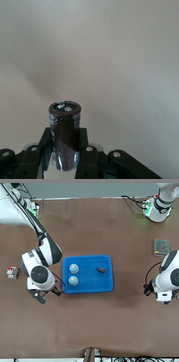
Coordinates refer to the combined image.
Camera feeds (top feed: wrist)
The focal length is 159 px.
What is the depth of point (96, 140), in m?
0.271
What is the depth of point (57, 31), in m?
0.233
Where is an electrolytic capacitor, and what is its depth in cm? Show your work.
Pixel: (65, 134)
Opposite edges: (64, 101), (64, 171)
Size in pixels = 171 - 101 = 70 px
Real size: about 6.6 cm
Depth = focal length * real size / size in pixels = 159 * 6.6 / 70 = 15.0 cm
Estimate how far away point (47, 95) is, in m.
0.260
